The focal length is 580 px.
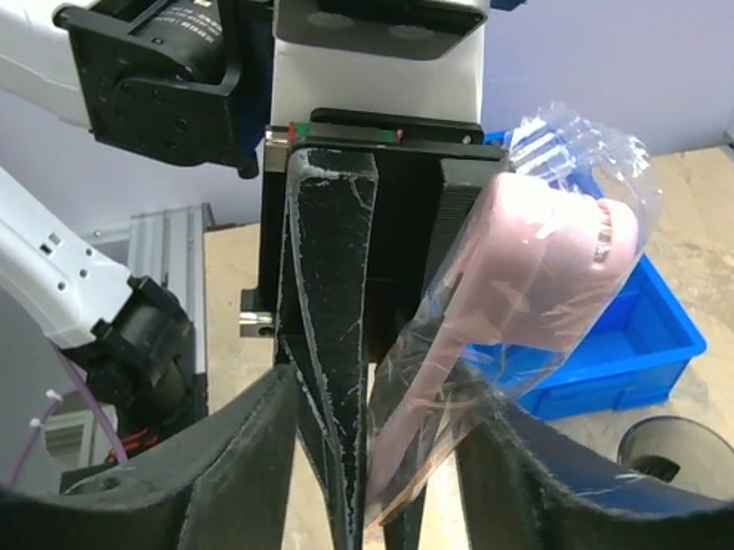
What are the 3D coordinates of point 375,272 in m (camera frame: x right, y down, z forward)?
(0.003, -0.001, 0.182)

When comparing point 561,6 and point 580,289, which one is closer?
point 580,289

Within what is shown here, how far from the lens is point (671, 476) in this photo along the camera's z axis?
1.376ft

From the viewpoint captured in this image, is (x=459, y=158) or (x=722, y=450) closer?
(x=459, y=158)

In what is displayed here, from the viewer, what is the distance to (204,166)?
723mm

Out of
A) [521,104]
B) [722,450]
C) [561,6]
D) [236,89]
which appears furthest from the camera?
[521,104]

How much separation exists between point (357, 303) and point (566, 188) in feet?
0.280

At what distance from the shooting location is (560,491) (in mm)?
67

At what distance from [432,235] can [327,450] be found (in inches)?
2.82

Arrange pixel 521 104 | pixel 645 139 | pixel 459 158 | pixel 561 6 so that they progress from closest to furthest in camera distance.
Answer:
1. pixel 459 158
2. pixel 561 6
3. pixel 521 104
4. pixel 645 139

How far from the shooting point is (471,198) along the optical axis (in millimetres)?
153

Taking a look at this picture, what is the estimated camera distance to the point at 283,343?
0.194 m

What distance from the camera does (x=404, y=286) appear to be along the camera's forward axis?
0.177 meters

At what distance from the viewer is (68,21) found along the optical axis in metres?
0.231

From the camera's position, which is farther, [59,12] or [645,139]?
[645,139]

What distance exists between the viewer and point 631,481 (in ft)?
0.239

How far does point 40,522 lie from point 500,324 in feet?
0.217

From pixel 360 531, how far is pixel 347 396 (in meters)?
0.041

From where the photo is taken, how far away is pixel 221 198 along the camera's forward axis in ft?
2.494

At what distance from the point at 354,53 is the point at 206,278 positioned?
0.558m

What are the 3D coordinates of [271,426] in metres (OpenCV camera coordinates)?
(-0.019, 0.030, 0.112)

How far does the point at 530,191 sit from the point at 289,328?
12.5cm

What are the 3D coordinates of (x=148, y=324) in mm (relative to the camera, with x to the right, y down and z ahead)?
(-169, 39, 452)
